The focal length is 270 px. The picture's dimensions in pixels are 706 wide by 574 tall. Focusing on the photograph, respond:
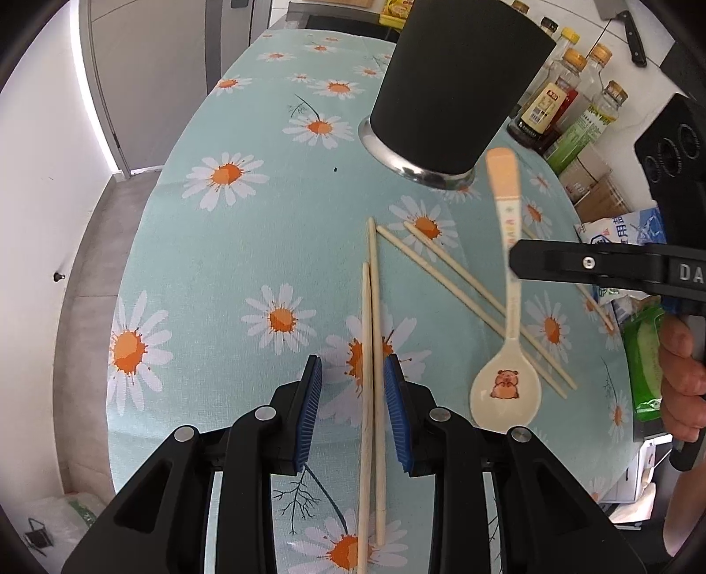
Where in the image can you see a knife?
(631, 30)

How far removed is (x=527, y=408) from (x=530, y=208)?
8.56 inches

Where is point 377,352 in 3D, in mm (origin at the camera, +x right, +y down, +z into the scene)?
(11, 29, 137)

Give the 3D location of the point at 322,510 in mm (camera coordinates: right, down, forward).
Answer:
(-15, 103, 100)

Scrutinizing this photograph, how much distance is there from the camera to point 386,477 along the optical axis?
113mm

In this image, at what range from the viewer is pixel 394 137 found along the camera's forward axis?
0.188 metres

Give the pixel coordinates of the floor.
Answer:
(88, 274)

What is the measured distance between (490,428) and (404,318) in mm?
82

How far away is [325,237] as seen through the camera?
16.0 centimetres

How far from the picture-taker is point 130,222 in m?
1.014

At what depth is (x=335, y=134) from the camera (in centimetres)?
20.7

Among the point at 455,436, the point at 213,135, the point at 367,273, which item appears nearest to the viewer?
the point at 455,436

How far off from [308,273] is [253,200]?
65 millimetres

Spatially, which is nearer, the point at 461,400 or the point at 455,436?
the point at 455,436

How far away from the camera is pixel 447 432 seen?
0.225 feet

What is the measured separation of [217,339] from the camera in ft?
0.403

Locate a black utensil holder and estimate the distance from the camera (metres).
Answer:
(455,84), 0.128 metres

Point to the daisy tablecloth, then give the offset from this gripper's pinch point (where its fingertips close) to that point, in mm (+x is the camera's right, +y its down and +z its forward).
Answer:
[230, 282], offset (-67, -42, 5)

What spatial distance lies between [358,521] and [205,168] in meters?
0.242

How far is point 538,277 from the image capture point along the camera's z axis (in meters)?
0.105

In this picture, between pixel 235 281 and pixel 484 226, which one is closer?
pixel 235 281
